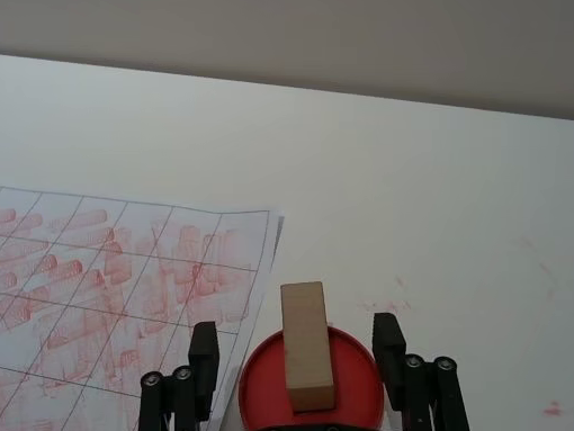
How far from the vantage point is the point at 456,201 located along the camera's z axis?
0.265 meters

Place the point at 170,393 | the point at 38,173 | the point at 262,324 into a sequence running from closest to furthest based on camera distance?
the point at 170,393
the point at 262,324
the point at 38,173

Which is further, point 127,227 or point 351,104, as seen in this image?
point 351,104

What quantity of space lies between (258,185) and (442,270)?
124mm

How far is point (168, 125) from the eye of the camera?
330 millimetres

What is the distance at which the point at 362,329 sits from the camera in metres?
0.226

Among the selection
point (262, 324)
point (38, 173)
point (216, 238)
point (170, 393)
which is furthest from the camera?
point (38, 173)

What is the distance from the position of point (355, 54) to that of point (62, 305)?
25.6cm

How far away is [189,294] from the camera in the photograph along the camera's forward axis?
245 millimetres

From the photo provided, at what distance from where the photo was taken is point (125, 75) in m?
0.373

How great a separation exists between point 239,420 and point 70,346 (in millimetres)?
99

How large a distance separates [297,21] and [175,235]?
7.01 inches

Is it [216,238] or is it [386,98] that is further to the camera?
[386,98]

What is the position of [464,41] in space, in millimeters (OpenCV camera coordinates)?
(117, -116, 293)

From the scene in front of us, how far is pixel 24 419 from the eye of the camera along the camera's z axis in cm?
20.6

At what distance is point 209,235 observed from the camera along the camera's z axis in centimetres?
26.9

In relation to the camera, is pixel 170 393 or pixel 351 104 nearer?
pixel 170 393

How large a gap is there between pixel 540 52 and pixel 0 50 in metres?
0.473

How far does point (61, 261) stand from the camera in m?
0.264

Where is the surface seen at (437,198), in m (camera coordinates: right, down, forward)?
(0.091, -0.010, 0.268)

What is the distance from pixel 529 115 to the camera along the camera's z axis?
298 mm

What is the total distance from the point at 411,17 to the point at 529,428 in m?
0.247

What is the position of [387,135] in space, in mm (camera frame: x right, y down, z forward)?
(68, -54, 302)
